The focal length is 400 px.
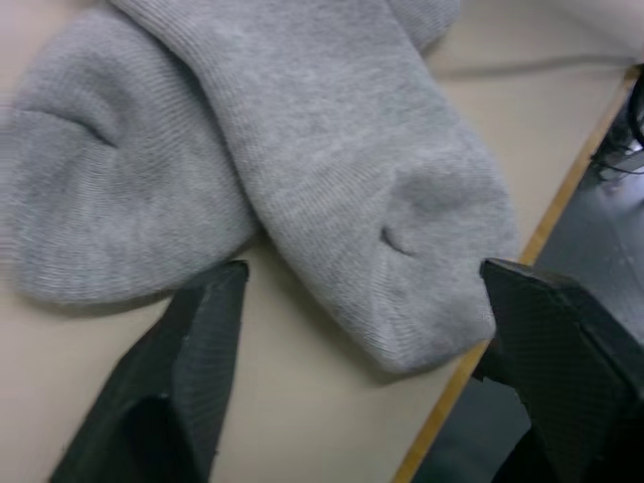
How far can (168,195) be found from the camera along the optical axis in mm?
92

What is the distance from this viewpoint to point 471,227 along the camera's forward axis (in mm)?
116

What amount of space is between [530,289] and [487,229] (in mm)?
42

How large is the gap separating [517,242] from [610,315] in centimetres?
5.8

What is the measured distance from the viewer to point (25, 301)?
8.2cm

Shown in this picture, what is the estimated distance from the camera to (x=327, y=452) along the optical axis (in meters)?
0.10

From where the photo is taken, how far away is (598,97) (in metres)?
0.17

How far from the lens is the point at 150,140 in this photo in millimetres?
91

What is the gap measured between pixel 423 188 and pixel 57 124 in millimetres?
89

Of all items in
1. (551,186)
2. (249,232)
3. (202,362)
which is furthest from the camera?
(551,186)

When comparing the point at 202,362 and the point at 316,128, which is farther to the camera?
the point at 316,128

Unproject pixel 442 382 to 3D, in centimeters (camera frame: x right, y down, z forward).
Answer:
(3.3, 3.9, 10.9)

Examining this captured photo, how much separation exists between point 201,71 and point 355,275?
0.06 m

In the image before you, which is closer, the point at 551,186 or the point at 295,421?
the point at 295,421

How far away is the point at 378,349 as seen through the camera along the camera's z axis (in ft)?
0.32

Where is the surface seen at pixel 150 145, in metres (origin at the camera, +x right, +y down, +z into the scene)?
(-0.039, -0.022, 0.091)

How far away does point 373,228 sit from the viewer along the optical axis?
0.10m

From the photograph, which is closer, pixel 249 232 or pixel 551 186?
pixel 249 232

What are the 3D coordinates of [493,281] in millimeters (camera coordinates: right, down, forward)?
(41, 10, 94)

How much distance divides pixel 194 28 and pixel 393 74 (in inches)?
2.35

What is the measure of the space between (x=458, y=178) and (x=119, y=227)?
8.9 cm

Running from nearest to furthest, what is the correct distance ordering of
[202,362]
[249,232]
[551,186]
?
[202,362] → [249,232] → [551,186]

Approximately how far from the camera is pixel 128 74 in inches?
3.49
